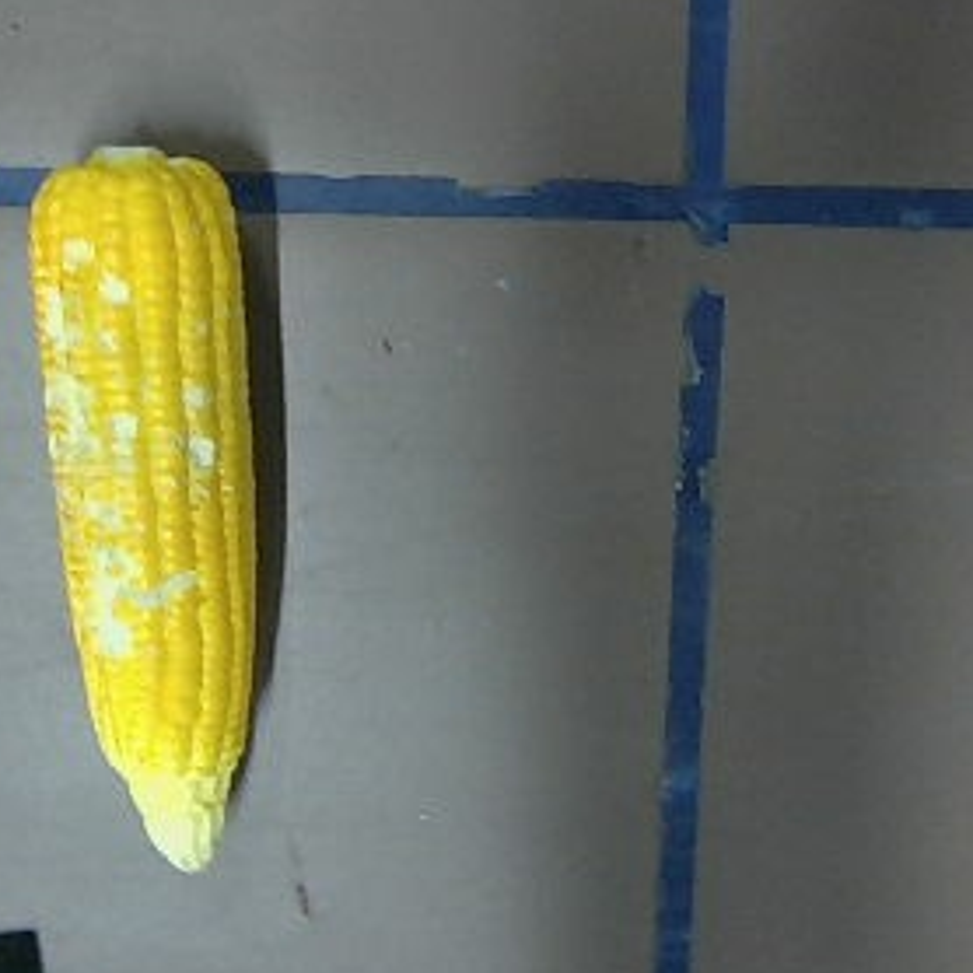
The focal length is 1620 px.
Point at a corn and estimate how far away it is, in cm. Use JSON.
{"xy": [138, 285], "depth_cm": 36.5}
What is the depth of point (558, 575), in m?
0.427
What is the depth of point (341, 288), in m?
0.414
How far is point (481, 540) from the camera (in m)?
0.426
